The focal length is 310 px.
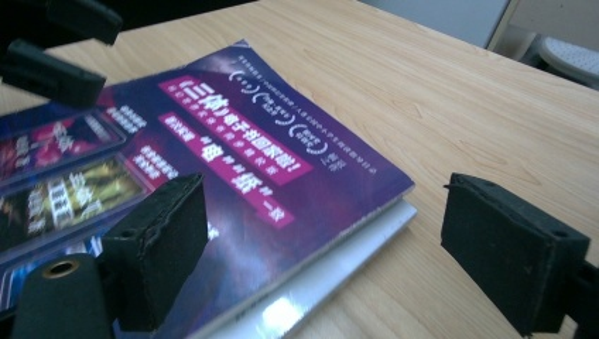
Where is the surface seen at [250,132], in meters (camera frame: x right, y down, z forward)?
(-0.029, -0.023, 0.190)

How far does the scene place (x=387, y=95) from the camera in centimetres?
28.9

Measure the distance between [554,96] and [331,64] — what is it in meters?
0.224

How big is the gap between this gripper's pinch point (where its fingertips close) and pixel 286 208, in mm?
44

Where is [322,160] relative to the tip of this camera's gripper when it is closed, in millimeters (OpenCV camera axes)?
(5, -12, 64)

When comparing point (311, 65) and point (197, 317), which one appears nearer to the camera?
point (197, 317)

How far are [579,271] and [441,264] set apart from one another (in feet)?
0.382

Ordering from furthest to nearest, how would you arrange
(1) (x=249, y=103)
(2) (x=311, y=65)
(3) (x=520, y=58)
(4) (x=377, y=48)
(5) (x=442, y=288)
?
(3) (x=520, y=58)
(4) (x=377, y=48)
(2) (x=311, y=65)
(1) (x=249, y=103)
(5) (x=442, y=288)

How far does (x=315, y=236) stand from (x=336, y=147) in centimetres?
6.3

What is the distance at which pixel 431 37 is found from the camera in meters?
0.389

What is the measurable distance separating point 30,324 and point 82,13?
0.230 metres

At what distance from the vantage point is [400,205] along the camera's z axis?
17.5 centimetres

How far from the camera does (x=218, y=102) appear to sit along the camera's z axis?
20.9cm

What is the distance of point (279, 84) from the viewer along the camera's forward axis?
0.752ft

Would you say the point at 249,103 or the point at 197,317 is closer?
the point at 197,317

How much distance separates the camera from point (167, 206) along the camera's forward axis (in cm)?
7.6

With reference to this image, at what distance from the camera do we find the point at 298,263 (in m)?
0.133

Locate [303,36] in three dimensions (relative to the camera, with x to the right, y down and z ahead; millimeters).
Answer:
(6, -162, 371)

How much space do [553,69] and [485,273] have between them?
195.1 centimetres

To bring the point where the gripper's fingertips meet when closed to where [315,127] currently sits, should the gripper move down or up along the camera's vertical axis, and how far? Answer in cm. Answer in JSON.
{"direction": "up", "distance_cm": 3.3}

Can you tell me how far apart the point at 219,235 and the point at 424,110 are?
8.50 inches

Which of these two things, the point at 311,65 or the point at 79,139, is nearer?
the point at 79,139

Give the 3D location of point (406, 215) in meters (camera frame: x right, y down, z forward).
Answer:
(0.060, 0.026, 0.172)

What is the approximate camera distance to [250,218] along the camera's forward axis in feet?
0.481

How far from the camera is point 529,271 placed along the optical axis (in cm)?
6.4

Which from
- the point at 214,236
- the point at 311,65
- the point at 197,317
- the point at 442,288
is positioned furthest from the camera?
the point at 311,65

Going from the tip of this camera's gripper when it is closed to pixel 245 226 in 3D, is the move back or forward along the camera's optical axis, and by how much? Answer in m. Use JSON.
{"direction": "forward", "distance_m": 0.031}
